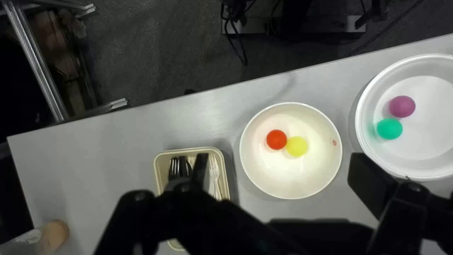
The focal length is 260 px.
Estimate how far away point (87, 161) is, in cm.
64.0
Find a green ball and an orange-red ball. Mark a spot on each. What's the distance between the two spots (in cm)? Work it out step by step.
Green ball: at (389, 128), depth ~ 46.6 cm
Orange-red ball: at (276, 138), depth ~ 49.6 cm
Gap across the image ~ 19.8 cm
Depth gap = 49.6 - 46.6 = 3.0 cm
Straight-line distance = sqrt(gap across the image**2 + depth gap**2) = sqrt(19.8**2 + 3.0**2) = 20.0 cm
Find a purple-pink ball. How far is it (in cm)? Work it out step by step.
Position in the image: (401, 106)
Edge pixels: (402, 95), (402, 117)
Apparent size = 117 - 95 = 22 px
Actual size ~ 3.8 cm
Distance from the camera = focal length * actual size / apparent size = 260 * 3.8 / 22 = 44.9 cm
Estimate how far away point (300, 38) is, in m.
1.243
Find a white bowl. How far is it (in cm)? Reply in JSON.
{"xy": [290, 177], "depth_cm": 51.7}
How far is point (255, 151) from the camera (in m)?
0.522
